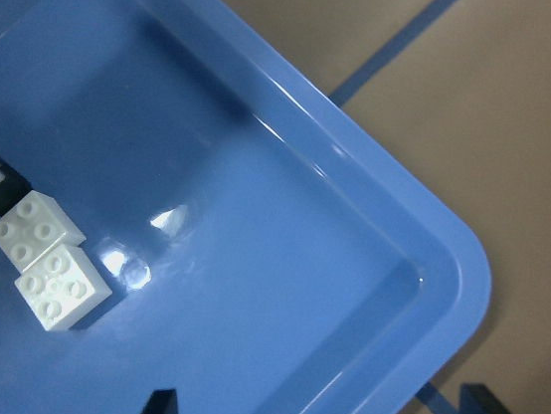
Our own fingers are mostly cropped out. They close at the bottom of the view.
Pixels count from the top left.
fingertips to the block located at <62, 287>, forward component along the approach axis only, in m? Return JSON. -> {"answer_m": 0.072}
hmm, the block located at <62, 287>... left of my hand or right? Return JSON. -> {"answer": "left"}
